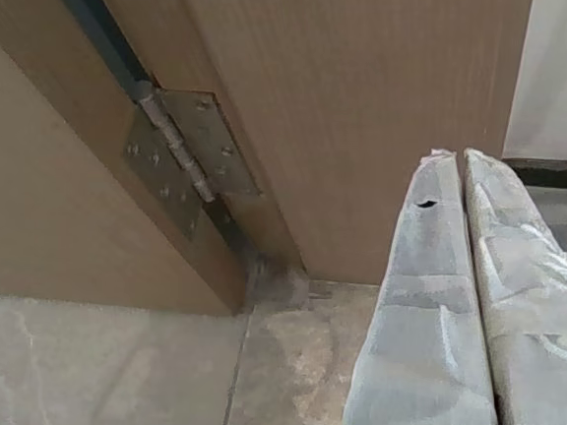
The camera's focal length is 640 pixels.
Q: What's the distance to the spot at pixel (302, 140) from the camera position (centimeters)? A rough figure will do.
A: 48cm
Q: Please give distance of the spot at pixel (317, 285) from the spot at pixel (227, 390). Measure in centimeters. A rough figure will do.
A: 15cm
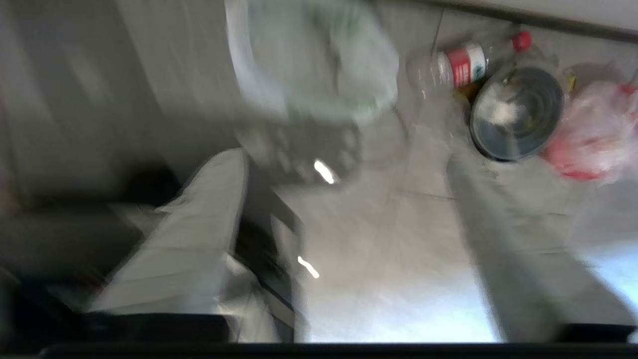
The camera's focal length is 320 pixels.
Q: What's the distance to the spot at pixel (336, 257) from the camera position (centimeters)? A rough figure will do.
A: 77cm
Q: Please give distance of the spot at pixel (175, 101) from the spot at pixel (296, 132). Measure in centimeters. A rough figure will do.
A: 25cm
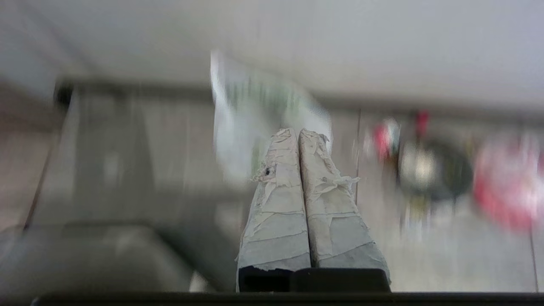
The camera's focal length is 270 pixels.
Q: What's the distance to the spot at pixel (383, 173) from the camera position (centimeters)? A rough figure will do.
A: 70cm
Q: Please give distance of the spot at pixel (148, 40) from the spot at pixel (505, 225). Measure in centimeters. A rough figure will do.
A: 92cm
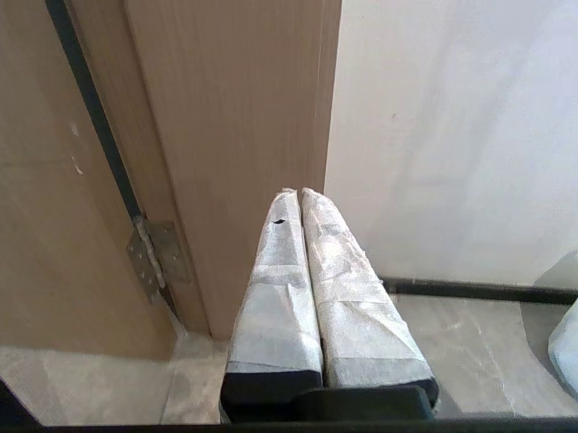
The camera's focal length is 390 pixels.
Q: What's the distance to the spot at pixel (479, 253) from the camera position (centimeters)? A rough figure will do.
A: 80cm
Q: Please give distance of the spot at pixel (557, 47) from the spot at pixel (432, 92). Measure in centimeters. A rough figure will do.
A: 15cm
